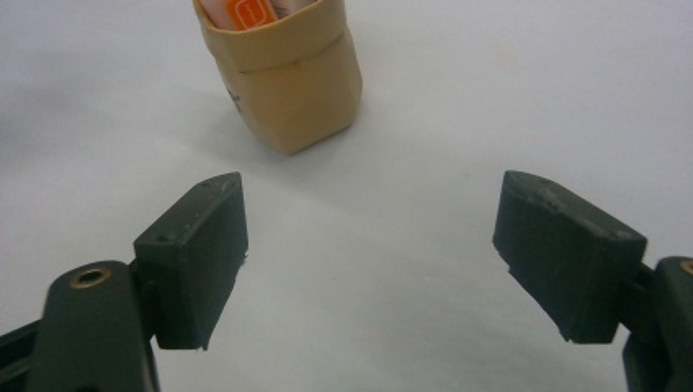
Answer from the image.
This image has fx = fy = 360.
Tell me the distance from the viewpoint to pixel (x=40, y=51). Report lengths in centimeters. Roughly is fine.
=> 32 cm
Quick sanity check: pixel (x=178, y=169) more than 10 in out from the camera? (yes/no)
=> no
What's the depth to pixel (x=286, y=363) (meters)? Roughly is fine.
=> 0.14 m
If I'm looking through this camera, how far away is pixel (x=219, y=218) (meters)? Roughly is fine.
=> 0.08 m
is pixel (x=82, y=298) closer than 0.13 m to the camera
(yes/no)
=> yes
